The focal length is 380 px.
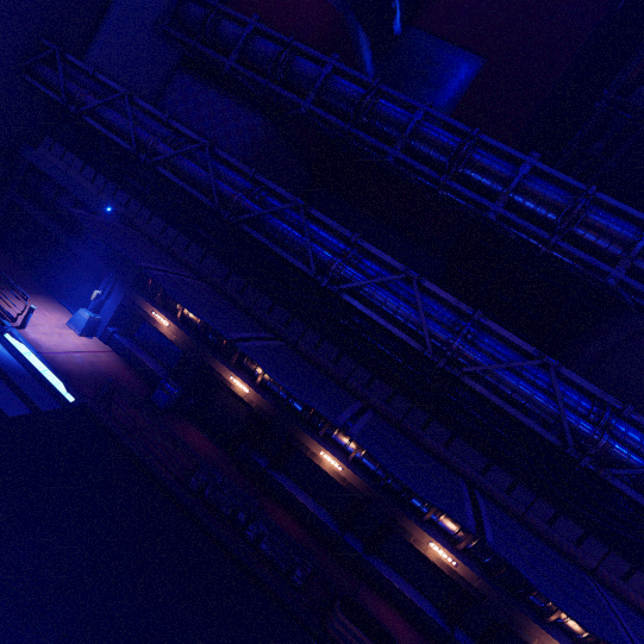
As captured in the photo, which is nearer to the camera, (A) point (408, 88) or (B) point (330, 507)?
(B) point (330, 507)

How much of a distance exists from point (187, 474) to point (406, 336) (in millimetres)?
9411

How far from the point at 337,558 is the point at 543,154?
127 feet

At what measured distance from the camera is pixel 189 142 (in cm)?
1769

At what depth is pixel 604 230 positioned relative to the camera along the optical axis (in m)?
14.9

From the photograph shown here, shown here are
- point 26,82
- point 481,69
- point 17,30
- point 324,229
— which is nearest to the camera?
point 324,229

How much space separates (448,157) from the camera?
662 inches

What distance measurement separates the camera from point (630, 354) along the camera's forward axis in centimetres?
2028

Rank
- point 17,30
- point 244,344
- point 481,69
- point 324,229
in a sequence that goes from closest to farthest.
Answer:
point 244,344 → point 324,229 → point 17,30 → point 481,69

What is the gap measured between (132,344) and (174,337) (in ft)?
8.77

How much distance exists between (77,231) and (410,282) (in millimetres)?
17354

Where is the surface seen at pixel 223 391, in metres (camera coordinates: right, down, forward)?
(-4.55, 3.20, 17.31)

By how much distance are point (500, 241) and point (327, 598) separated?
3163 cm

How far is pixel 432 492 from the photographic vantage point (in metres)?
10.3

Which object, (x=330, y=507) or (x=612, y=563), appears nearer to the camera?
(x=612, y=563)

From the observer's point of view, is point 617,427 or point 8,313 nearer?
point 617,427

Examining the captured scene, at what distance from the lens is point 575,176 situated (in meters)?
26.8

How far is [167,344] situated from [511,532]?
15854mm

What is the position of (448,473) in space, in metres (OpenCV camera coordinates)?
(4.21, 5.07, 12.65)

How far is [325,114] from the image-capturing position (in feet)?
59.1

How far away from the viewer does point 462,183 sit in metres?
25.8

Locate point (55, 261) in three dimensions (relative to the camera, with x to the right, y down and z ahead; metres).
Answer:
(-14.22, -3.20, 20.16)

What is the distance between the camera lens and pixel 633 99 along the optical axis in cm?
1867
